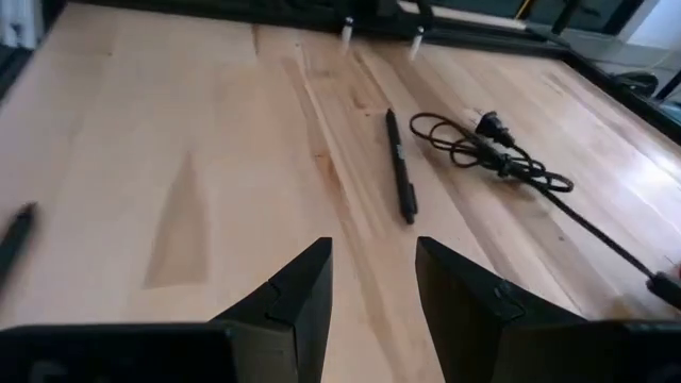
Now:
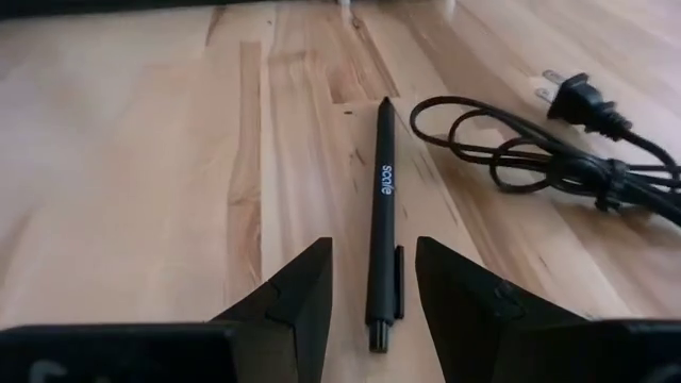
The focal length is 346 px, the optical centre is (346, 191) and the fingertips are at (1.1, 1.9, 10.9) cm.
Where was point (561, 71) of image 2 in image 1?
[482, 109]
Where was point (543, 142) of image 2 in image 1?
[474, 141]
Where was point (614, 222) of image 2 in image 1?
[505, 186]
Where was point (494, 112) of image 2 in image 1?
[452, 124]
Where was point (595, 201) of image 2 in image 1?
[497, 173]
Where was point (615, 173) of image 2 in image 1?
[506, 160]
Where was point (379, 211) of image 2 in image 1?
[398, 166]
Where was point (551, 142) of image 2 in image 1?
[478, 142]
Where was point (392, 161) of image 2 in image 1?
[400, 143]
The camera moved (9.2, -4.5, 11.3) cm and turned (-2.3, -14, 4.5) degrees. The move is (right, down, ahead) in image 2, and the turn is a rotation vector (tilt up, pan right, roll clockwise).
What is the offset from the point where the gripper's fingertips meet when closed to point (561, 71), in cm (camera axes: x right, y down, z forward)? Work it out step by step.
In image 1: (482, 109)
Lens distortion: small, but the parallax is too slight for a reliable depth
Depth by eye ≈ 23.7 cm
Right of the camera = (x - centre x) * depth / focal length = (561 - 346) * 23.7 / 346 = 14.7 cm
Down from the camera = (y - centre y) * depth / focal length = (71 - 191) * 23.7 / 346 = -8.2 cm
From the fingertips = (right, down, depth) - fingertips = (14.7, -8.2, 23.7) - (1.1, 1.9, 10.9) = (13.6, -10.1, 12.8) cm
Between the fingers? no
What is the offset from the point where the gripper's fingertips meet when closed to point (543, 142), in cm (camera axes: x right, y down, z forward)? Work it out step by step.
In image 1: (474, 141)
Lens distortion: small
Without the rotation = (474, 141) rotated by (2.3, 14, -4.5) degrees = (578, 104)
Disparity in y = 104 - 142 = -38 px
Pixels from centre = 104 - 191 = -87 px
Depth = (focal length * move down - pixels from centre * move ahead) / disparity = (346 * (-4.5) - (-87) * 11.3) / (-38) = (-1557 - (-983.1)) / (-38) = -573.9 / (-38) = 15.1 cm
Right of the camera = (x - centre x) * depth / focal length = (543 - 346) * 15.1 / 346 = 8.6 cm
Down from the camera = (y - centre y) * depth / focal length = (142 - 191) * 15.1 / 346 = -2.1 cm
From the fingertips = (right, down, depth) - fingertips = (8.6, -2.1, 15.1) - (1.1, 1.9, 10.9) = (7.5, -4.0, 4.2) cm
Between the fingers? no
